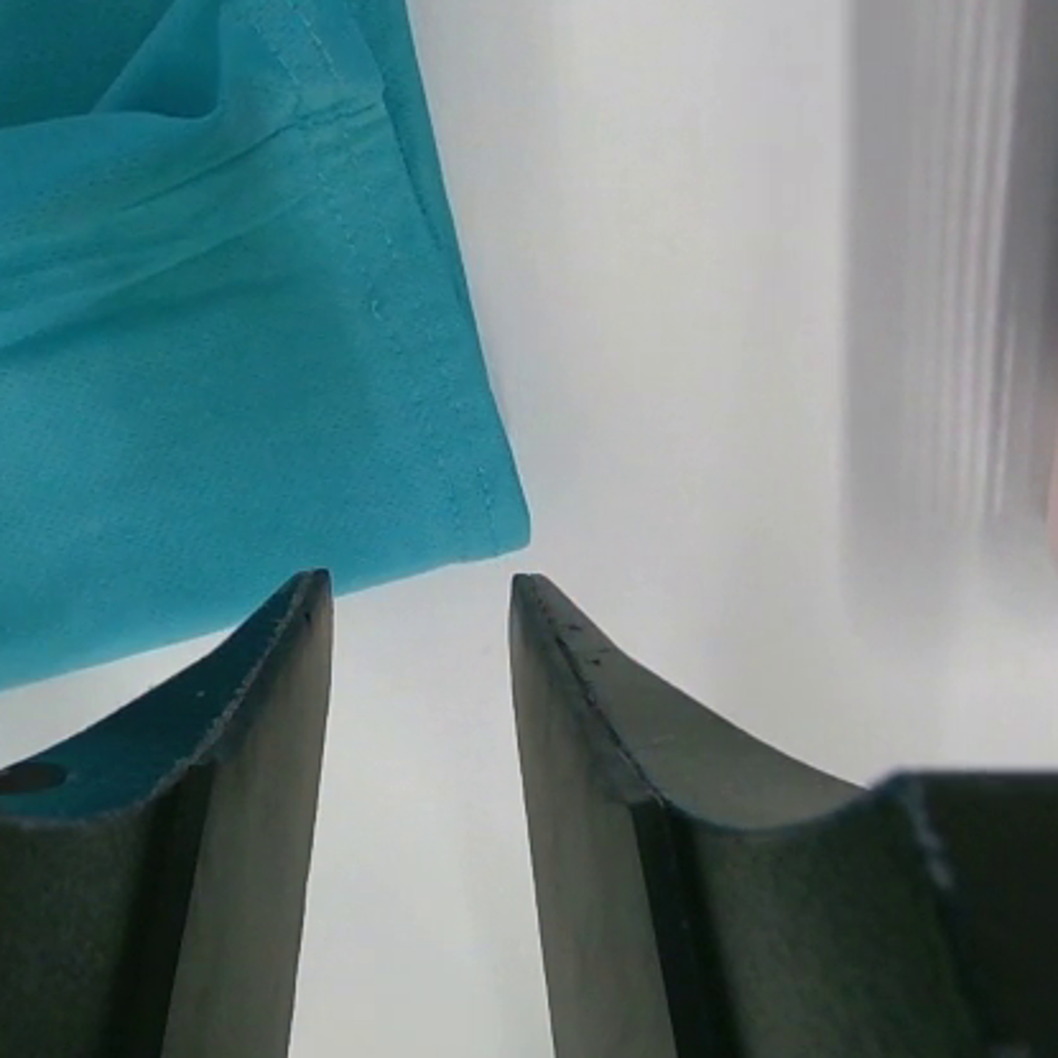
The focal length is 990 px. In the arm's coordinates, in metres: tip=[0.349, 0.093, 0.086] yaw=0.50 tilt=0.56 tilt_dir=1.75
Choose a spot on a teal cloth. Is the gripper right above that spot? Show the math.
Teal cloth: at (39, 319)
Spot straight below the gripper: (364, 455)
Offset right in the image: about -0.062 m
Offset up in the image: about 0.030 m
Image right, in the arm's axes = (cos(yaw), sin(yaw)) = (cos(0.50), sin(0.50)) = (0.878, 0.479)
Image up, in the arm's axes = (-sin(yaw), cos(yaw)) = (-0.479, 0.878)
Move = offset right * image right + offset up * image up = -0.062 * (0.878, 0.479) + 0.030 * (-0.479, 0.878) = (-0.069, -0.003) m
Goal = tip + move = (0.349, 0.093) + (-0.069, -0.003) = (0.280, 0.090) m
Length of the move = sqrt((-0.069)^2 + (-0.003)^2) = 0.069 m
Lined up (within 0.02 m)? 0.069 >= 0.02, so no
